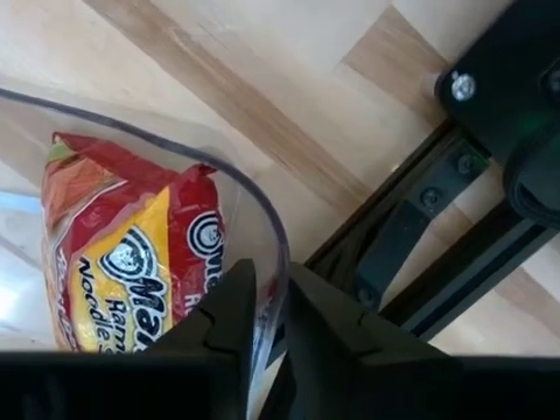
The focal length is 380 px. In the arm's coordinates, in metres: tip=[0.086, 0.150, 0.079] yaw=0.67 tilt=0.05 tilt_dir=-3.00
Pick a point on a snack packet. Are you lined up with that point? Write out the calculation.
Snack packet: pixel (134, 240)
Where the gripper would land: (262, 188)
Gap right in the image ≈ -0.046 m
Gap up in the image ≈ 0.002 m
Image right, in the arm's axes = (cos(yaw), sin(yaw)) = (cos(0.67), sin(0.67)) = (0.784, 0.621)
Image up, in the arm's axes = (-sin(yaw), cos(yaw)) = (-0.621, 0.784)
Move = gap right · image right + gap up · image up = -0.046 · (0.784, 0.621) + 0.002 · (-0.621, 0.784) = (-0.037, -0.027) m
New position = tip + move = (0.086, 0.150) + (-0.037, -0.027) = (0.049, 0.123) m
Distance to move = √((-0.037)² + (-0.027)²) = 0.046 m
Lined up (within 0.02 m)? 0.046 ≥ 0.02, so no
